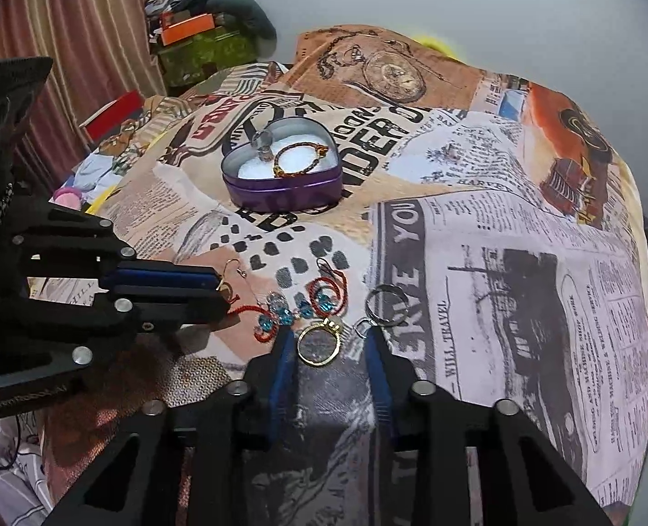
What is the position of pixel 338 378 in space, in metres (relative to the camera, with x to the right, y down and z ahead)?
(0.006, 0.049, 0.112)

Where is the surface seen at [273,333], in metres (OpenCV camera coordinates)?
(-0.023, 0.032, 0.126)

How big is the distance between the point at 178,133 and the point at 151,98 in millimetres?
768

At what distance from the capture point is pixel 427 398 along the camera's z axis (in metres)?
0.070

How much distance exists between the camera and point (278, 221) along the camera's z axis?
217 mm

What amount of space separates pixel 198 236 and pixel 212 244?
1.5 cm

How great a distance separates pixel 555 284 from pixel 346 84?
0.460m

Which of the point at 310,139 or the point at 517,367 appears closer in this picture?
the point at 517,367

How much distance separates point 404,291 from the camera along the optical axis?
14.2cm

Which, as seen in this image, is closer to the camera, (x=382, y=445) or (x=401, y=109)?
(x=382, y=445)

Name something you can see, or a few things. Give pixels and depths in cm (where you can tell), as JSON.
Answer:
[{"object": "thin hook earring", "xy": [234, 273], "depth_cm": 14.5}, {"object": "silver key ring", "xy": [385, 304]}, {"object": "gold ring", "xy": [318, 341]}]

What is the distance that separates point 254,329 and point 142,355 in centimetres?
6.0

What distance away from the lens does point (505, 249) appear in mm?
156

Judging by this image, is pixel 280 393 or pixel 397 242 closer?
pixel 280 393

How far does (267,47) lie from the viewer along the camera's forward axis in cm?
132.7

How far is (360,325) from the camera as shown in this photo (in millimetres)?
129

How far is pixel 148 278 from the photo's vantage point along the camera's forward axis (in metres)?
0.105

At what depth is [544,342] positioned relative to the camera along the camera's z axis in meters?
0.125
